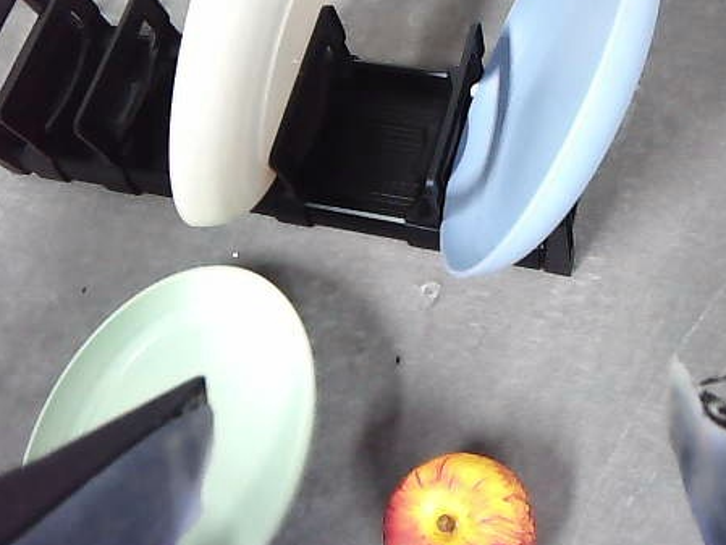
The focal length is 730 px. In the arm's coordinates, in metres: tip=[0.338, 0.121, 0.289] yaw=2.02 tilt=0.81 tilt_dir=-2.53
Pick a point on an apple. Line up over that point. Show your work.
Apple: at (460, 526)
Going straight down, the gripper lands at: (519, 510)
Gap right in the picture ~ -0.026 m
Gap up in the picture ~ -0.006 m
Picture right, in the arm's axes = (cos(yaw), sin(yaw)) = (cos(2.02), sin(2.02)) = (-0.434, 0.901)
Picture up, in the arm's axes = (-sin(yaw), cos(yaw)) = (-0.901, -0.434)
Move = gap right * picture right + gap up * picture up = -0.026 * (-0.434, 0.901) + (-0.006) * (-0.901, -0.434) = (0.017, -0.021) m
Target = tip + move = (0.338, 0.121) + (0.017, -0.021) = (0.355, 0.100) m
Distance to move = sqrt(0.017**2 + (-0.021)**2) = 0.027 m
Already lined up (within 0.02 m)? 0.027 >= 0.02, so no
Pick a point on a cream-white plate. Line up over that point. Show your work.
Cream-white plate: at (248, 41)
Going straight down, the gripper lands at: (519, 510)
Gap right in the picture ~ -0.098 m
Gap up in the picture ~ 0.173 m
Picture right, in the arm's axes = (cos(yaw), sin(yaw)) = (cos(2.02), sin(2.02)) = (-0.434, 0.901)
Picture up, in the arm's axes = (-sin(yaw), cos(yaw)) = (-0.901, -0.434)
Move = gap right * picture right + gap up * picture up = -0.098 * (-0.434, 0.901) + 0.173 * (-0.901, -0.434) = (-0.113, -0.163) m
Target = tip + move = (0.338, 0.121) + (-0.113, -0.163) = (0.225, -0.042) m
Distance to move = sqrt((-0.113)**2 + (-0.163)**2) = 0.198 m
Already lined up (within 0.02 m)? 0.198 >= 0.02, so no
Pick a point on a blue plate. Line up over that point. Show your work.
Blue plate: at (555, 80)
Going straight down, the gripper lands at: (519, 510)
Gap right in the picture ~ 0.028 m
Gap up in the picture ~ 0.208 m
Picture right, in the arm's axes = (cos(yaw), sin(yaw)) = (cos(2.02), sin(2.02)) = (-0.434, 0.901)
Picture up, in the arm's axes = (-sin(yaw), cos(yaw)) = (-0.901, -0.434)
Move = gap right * picture right + gap up * picture up = 0.028 * (-0.434, 0.901) + 0.208 * (-0.901, -0.434) = (-0.200, -0.065) m
Target = tip + move = (0.338, 0.121) + (-0.200, -0.065) = (0.138, 0.056) m
Distance to move = sqrt((-0.200)**2 + (-0.065)**2) = 0.210 m
Already lined up (within 0.02 m)? 0.210 >= 0.02, so no
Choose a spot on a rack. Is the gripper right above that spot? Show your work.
Rack: at (377, 152)
Going straight down, the gripper lands at: (519, 510)
Gap right in the picture ~ -0.084 m
Gap up in the picture ~ 0.219 m
Picture right, in the arm's axes = (cos(yaw), sin(yaw)) = (cos(2.02), sin(2.02)) = (-0.434, 0.901)
Picture up, in the arm's axes = (-sin(yaw), cos(yaw)) = (-0.901, -0.434)
Move = gap right * picture right + gap up * picture up = -0.084 * (-0.434, 0.901) + 0.219 * (-0.901, -0.434) = (-0.161, -0.171) m
Target = tip + move = (0.338, 0.121) + (-0.161, -0.171) = (0.177, -0.050) m
Distance to move = sqrt((-0.161)**2 + (-0.171)**2) = 0.235 m
Lined up (within 0.02 m)? 0.235 >= 0.02, so no
